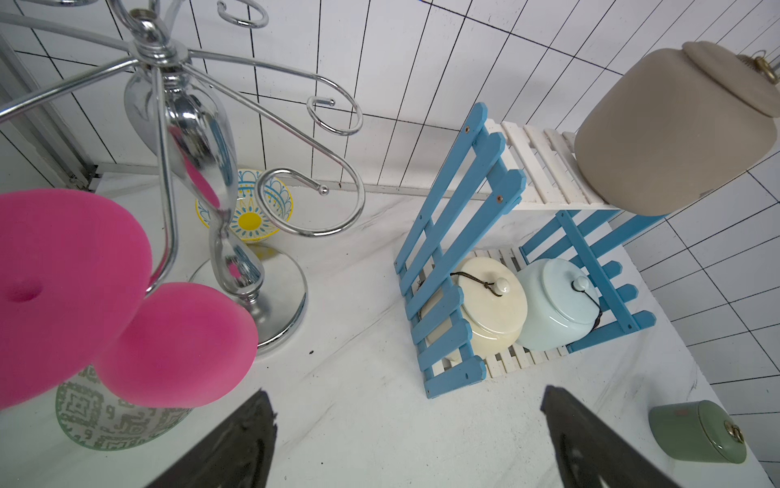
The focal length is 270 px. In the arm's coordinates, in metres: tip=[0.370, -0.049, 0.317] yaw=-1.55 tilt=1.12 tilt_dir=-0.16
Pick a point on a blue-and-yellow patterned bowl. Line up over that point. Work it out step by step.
Blue-and-yellow patterned bowl: at (253, 227)
Going straight down, the gripper lands at: (320, 437)
Offset right in the picture ~ -0.144 m
Offset up in the picture ~ 0.251 m
Picture right, in the arm's axes = (cos(yaw), sin(yaw)) = (cos(-1.55), sin(-1.55)) = (0.021, -1.000)
Picture up, in the arm's axes = (-sin(yaw), cos(yaw)) = (1.000, 0.021)
Move = offset right * picture right + offset up * picture up = -0.144 * (0.021, -1.000) + 0.251 * (1.000, 0.021) = (0.248, 0.149) m
New position = tip + move = (0.370, -0.049) + (0.248, 0.149) = (0.618, 0.100) m
Length of the move = sqrt(0.248**2 + 0.149**2) = 0.289 m
Already lined up (within 0.02 m)? 0.289 >= 0.02, so no
